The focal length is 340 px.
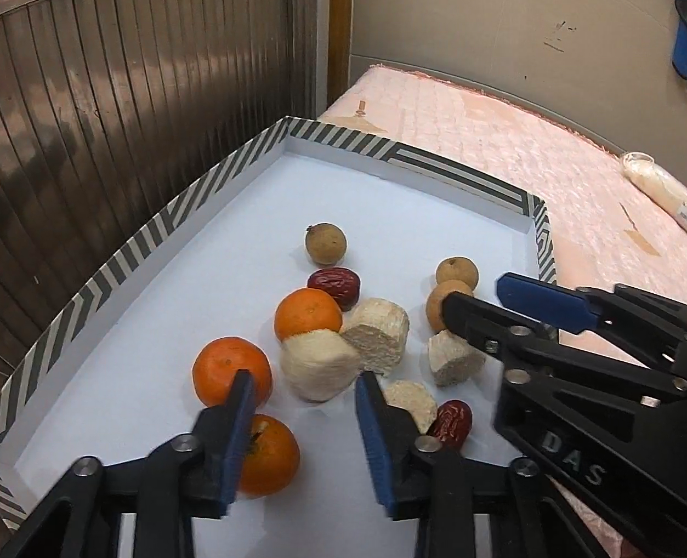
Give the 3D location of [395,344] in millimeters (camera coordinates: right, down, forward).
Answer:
(23, 28, 143)

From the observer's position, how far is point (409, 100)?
0.441 m

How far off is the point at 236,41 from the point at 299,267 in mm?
373

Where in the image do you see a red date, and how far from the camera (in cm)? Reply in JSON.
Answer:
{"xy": [453, 423], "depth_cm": 13.2}

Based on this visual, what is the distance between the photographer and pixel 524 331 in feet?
0.340

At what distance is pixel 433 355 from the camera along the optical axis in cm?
15.3

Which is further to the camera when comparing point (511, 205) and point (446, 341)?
point (511, 205)

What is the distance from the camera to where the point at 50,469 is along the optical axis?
9.8 cm

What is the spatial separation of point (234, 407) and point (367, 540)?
8.5 centimetres

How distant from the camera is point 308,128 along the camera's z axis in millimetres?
266

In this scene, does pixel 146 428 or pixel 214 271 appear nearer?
pixel 146 428

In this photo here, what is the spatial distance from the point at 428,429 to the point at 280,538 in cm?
7.8

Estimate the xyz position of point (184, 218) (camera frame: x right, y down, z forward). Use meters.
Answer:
(-0.098, -0.039, 0.191)

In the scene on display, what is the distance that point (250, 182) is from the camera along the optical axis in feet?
0.821

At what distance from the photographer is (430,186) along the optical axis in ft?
0.857

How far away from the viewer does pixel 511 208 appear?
9.58 inches

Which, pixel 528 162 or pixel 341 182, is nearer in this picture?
pixel 341 182

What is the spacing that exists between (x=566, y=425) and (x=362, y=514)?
0.096 m
